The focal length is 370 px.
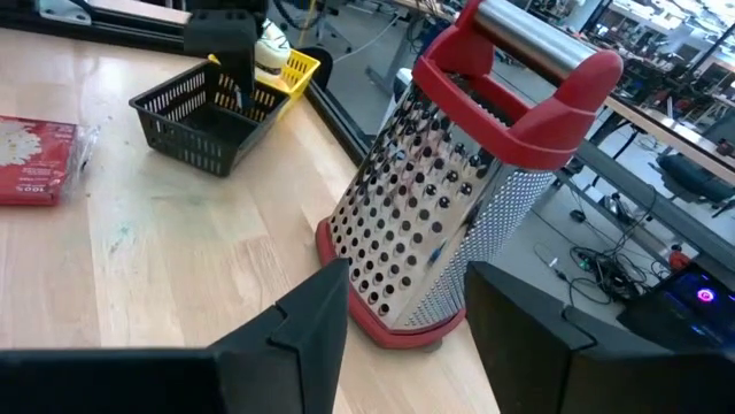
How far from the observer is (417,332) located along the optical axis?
30.3 cm

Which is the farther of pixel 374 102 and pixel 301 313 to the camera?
pixel 374 102

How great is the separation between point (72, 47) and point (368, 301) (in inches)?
19.08

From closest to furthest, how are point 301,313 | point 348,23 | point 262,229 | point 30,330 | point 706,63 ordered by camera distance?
point 301,313
point 30,330
point 262,229
point 706,63
point 348,23

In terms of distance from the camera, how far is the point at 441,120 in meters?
0.241

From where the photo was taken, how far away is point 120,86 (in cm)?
43.4

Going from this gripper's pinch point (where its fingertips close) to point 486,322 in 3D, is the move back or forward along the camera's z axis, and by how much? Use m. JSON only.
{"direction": "back", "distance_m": 0.020}

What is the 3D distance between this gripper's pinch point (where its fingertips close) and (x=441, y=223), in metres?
0.144

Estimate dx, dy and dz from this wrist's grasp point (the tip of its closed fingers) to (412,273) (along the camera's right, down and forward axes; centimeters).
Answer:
(2.1, 2.8, 16.3)

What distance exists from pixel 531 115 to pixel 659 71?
3.005 m

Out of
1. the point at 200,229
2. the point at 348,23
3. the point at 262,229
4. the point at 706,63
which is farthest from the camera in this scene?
the point at 348,23

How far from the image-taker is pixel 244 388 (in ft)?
0.130

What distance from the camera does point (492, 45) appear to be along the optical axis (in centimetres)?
26.7

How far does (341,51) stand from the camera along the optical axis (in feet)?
10.997

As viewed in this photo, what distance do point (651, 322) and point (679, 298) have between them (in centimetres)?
18.8

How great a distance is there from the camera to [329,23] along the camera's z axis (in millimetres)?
3578

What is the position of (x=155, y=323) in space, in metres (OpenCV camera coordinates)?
(-0.147, 0.078, 0.253)

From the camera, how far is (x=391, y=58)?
3632mm

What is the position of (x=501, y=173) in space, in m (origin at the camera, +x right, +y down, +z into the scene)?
(0.078, -0.022, 0.220)

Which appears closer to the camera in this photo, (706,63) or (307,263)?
(307,263)

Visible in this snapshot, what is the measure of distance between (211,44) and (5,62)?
284 millimetres

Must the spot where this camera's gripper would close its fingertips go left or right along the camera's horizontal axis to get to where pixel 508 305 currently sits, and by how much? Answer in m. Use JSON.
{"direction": "right", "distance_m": 0.018}

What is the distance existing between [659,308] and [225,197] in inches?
85.37

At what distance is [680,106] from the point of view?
2.285 m

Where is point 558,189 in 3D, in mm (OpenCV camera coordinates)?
(1476, -163, 2880)

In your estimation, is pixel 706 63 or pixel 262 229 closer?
pixel 262 229

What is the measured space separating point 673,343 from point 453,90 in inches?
87.16
